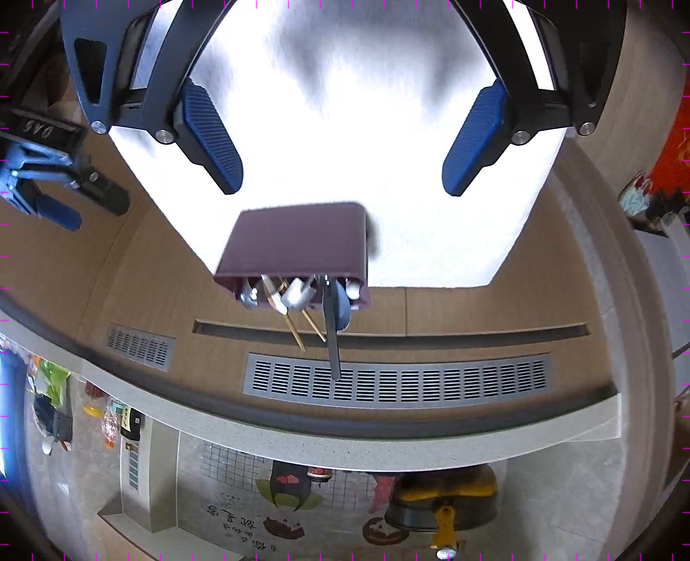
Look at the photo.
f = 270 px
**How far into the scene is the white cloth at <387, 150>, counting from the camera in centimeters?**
25.2

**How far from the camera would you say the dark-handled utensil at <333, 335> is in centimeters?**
31.3

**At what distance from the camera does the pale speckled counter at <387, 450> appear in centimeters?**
33.8

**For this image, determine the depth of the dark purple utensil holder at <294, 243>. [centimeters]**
29.8

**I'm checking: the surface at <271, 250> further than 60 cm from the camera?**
no

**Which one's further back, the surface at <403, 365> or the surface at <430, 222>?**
surface at <403, 365>

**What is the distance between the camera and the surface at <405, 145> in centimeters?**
24.4

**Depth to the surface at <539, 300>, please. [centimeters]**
45.5

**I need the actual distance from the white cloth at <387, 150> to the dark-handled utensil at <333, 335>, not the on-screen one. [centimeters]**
21.9

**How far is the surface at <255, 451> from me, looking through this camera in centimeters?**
34.8

